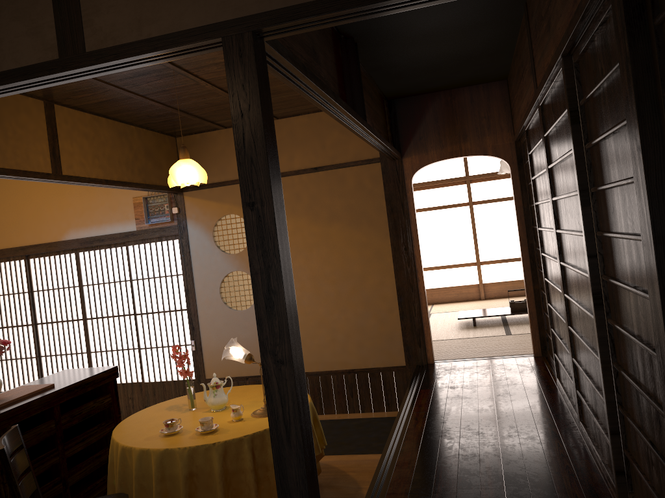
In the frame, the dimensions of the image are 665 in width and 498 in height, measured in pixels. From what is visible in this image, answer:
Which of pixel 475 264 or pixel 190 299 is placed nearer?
pixel 190 299

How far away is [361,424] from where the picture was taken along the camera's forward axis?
537 centimetres

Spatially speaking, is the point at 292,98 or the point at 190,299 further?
the point at 190,299

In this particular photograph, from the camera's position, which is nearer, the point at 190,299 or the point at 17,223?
the point at 190,299

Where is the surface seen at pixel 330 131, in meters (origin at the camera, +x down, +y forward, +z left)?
(-1.00, 5.74, 0.02)

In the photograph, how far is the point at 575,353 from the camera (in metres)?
3.38

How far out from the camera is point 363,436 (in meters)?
5.05

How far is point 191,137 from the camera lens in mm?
6105

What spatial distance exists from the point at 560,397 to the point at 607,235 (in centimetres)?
218

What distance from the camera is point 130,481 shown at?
3.39 m

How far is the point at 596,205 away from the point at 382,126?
2.90 meters

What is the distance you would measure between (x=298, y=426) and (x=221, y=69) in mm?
2951

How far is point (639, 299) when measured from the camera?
6.66 feet

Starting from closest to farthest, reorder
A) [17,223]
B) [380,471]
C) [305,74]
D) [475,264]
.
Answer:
[305,74] < [380,471] < [17,223] < [475,264]

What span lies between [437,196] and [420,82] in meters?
8.92

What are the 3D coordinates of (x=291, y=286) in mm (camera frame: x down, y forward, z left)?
(175, 1870, 132)

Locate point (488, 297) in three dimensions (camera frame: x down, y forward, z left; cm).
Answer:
(108, 950, -258)

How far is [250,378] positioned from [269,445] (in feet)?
8.76

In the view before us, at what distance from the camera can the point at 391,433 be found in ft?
12.4

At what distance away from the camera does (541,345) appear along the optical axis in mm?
5301

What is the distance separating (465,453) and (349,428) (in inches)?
84.0

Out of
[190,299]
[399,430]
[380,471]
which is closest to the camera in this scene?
[380,471]

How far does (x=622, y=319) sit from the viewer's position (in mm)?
2316
